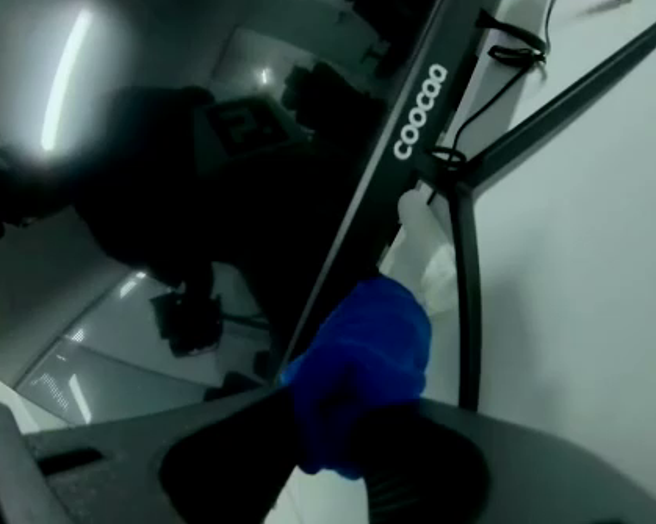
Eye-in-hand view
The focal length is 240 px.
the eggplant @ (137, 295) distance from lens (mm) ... not in this picture
the surface at (154, 434) depth estimate (mm) ... 48
